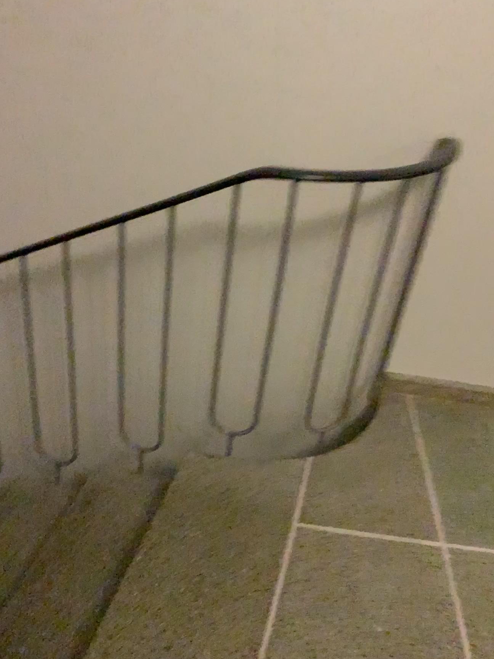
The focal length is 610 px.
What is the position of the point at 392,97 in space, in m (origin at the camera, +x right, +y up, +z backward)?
(0.42, 0.66, -1.75)

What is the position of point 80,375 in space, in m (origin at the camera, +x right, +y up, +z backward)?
(-0.65, -0.18, -2.37)

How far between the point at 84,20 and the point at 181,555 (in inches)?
58.6

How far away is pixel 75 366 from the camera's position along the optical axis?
2353 mm

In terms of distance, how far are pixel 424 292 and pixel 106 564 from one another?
1.32 m

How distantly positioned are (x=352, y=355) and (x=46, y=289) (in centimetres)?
116

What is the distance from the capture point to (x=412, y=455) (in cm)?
199

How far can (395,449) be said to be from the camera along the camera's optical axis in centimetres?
205

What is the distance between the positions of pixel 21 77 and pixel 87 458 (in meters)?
1.42

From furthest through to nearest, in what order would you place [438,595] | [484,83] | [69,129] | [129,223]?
[129,223] → [69,129] → [484,83] → [438,595]

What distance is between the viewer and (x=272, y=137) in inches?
72.4

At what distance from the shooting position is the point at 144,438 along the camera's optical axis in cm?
248

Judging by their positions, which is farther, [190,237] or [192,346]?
[192,346]

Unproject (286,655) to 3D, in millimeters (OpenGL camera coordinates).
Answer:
(90, -730, -1352)

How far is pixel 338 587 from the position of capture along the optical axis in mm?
1535

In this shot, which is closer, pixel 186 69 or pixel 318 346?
pixel 186 69

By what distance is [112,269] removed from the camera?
7.00 feet

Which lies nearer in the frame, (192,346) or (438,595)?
(438,595)

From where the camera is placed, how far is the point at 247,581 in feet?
4.94

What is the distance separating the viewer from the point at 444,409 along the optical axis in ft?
7.23

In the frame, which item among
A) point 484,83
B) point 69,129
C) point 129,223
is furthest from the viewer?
point 129,223

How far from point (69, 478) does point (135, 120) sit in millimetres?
1253

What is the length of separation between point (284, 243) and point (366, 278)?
1.41 feet
